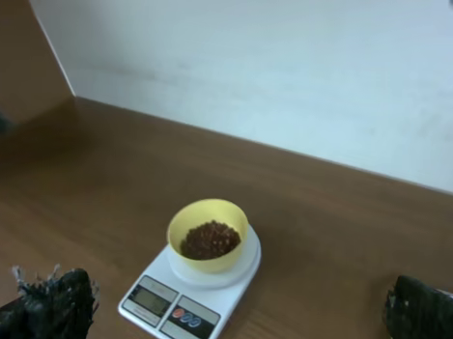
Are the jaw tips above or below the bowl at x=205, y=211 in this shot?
The jaw tips appear below the bowl at x=205, y=211 in the shot.

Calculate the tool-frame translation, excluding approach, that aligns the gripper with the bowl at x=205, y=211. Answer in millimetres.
Move 68 millimetres to the left and 201 millimetres down.

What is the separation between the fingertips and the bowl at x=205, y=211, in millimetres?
Distance is 430 millimetres.

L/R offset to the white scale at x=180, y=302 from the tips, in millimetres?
I'd say 94 millimetres to the left.

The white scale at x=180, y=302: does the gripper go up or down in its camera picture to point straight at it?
It's down.

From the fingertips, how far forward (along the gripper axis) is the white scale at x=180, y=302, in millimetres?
About 257 millimetres.

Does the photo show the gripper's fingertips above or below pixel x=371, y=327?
The gripper's fingertips appear above pixel x=371, y=327 in the photo.

